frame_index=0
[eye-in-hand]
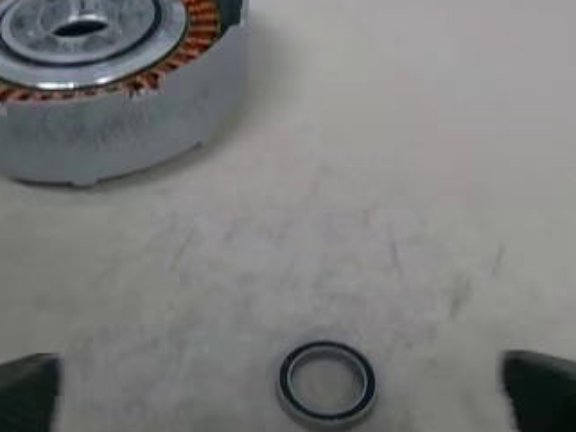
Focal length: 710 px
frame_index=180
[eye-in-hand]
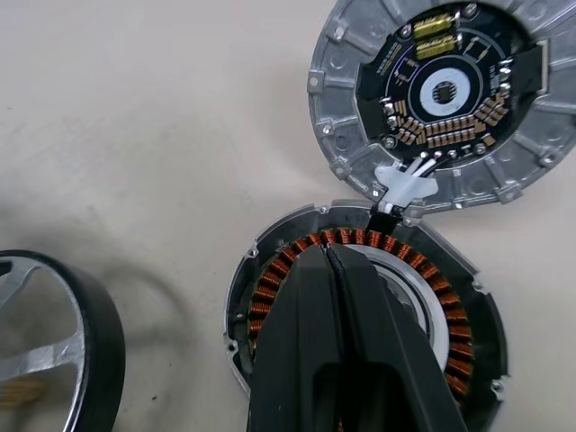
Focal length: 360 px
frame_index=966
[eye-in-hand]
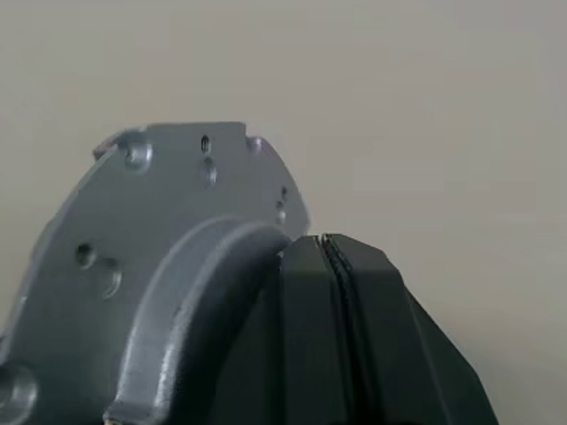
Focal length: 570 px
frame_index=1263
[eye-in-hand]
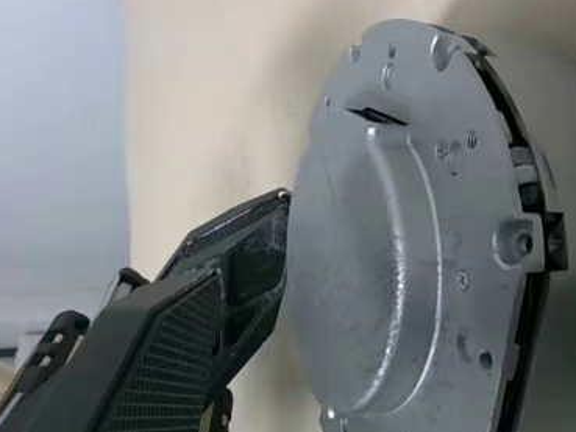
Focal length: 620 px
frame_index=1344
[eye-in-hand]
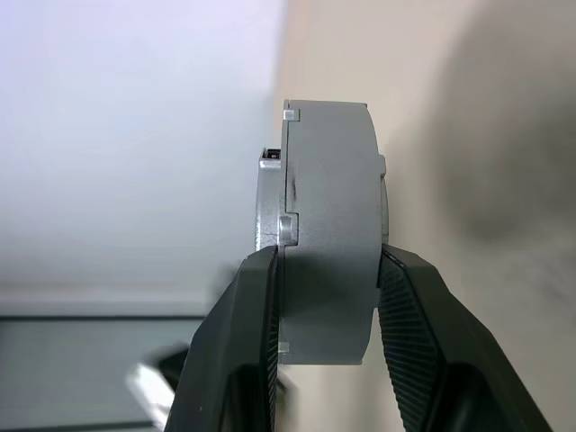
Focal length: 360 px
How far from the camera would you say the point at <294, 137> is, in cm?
10.0
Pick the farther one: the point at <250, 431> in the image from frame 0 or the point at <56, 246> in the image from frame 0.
point at <56, 246> in the image from frame 0
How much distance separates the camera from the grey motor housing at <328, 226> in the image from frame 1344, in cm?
8.8
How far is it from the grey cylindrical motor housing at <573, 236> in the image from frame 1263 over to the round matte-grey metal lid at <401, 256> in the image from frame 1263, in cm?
2.5
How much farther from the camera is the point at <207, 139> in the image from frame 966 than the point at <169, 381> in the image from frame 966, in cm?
2.0
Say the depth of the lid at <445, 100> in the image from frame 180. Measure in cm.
12.2
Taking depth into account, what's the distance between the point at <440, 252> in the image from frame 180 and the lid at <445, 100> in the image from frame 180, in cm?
5.6
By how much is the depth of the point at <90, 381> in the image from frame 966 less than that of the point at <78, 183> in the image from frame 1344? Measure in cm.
88.2
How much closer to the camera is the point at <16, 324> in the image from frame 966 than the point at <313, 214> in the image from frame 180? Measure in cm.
7.5
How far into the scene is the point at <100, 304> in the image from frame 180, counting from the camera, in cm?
10.8
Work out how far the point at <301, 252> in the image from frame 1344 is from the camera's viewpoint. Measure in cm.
8.7
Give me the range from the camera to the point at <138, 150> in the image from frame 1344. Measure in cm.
86.8
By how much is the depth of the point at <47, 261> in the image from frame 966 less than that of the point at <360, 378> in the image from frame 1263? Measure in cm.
3.4
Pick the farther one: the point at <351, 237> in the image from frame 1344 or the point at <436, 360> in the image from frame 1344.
point at <351, 237> in the image from frame 1344
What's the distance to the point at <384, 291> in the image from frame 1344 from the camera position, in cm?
8.7
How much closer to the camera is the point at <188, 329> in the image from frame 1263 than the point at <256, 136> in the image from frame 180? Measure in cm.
11.6
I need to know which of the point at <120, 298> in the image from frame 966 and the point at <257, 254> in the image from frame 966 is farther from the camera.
point at <257, 254> in the image from frame 966
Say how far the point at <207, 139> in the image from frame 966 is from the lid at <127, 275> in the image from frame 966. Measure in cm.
3.0
